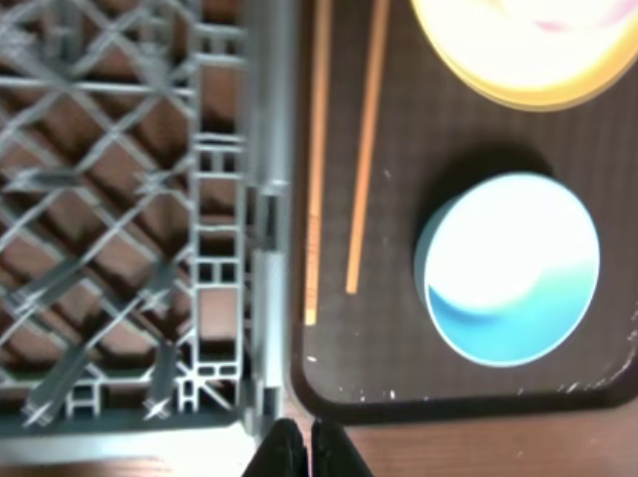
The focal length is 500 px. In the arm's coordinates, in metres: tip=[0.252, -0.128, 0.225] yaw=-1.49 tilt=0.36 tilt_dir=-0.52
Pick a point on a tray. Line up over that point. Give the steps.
Tray: pixel (377, 374)
Going straight down, the gripper lands at: (224, 268)
Error right in the image ≈ 0.106 m
Error up in the image ≈ -0.081 m
Image right, in the arm's axes = (cos(yaw), sin(yaw)) = (cos(-1.49), sin(-1.49)) = (0.081, -0.997)
Image up, in the arm's axes = (-sin(yaw), cos(yaw)) = (0.997, 0.081)
Move = error right · image right + error up · image up = 0.106 · (0.081, -0.997) + (-0.081) · (0.997, 0.081) = (-0.072, -0.112) m
Goal = tip + move = (0.252, -0.128) + (-0.072, -0.112) = (0.180, -0.240) m
Length of the move = √((-0.072)² + (-0.112)²) = 0.133 m
Lined up before moving (within 0.02 m)? 0.133 ≥ 0.02, so no
